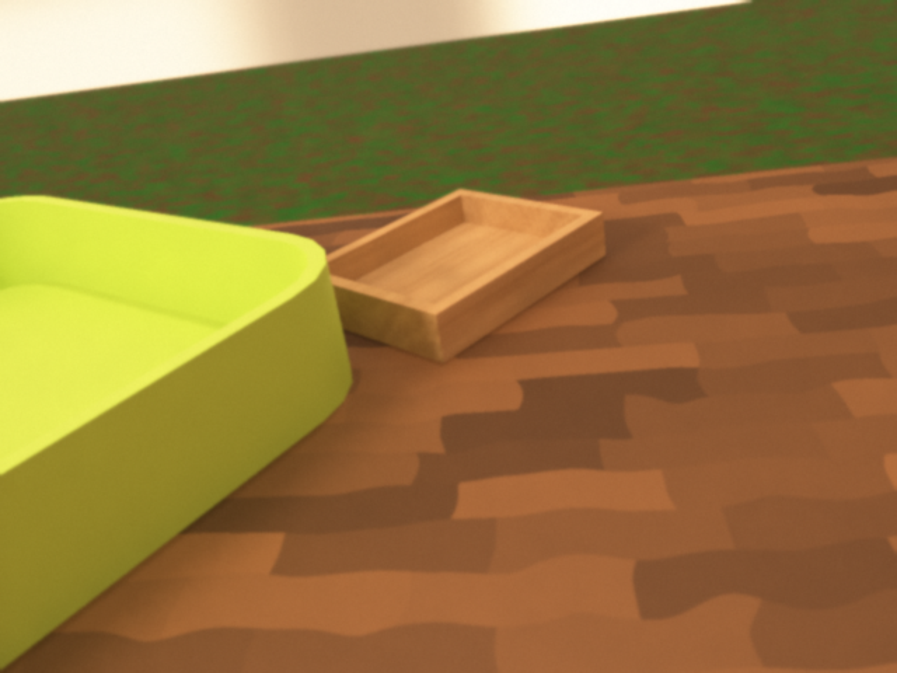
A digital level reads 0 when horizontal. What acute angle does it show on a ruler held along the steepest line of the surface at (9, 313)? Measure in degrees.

0°.

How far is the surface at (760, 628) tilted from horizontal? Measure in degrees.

0°.

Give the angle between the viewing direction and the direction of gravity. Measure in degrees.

62°.

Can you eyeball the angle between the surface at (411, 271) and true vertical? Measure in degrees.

90°.

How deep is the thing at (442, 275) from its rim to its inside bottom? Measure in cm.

1.1 cm.

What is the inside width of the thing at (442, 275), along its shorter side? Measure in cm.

5.5 cm.

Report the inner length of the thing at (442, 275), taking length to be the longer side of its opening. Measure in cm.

7.3 cm.

